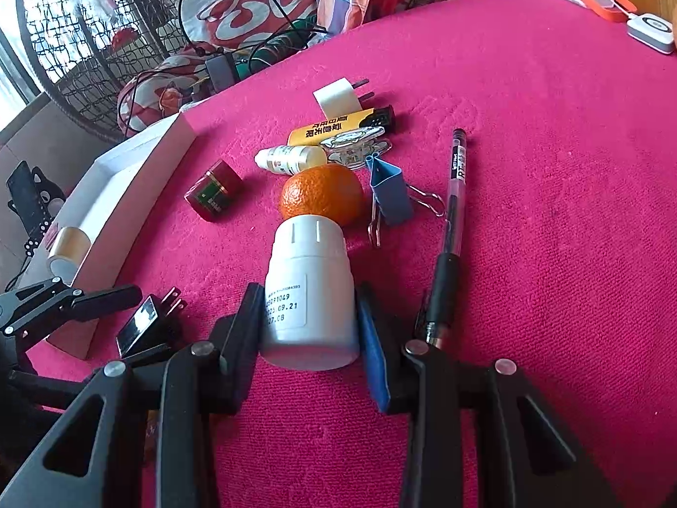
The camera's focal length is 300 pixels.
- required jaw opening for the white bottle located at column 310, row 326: 1.3 inches
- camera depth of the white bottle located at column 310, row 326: 3.6 inches
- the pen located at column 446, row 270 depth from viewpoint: 4.3 inches
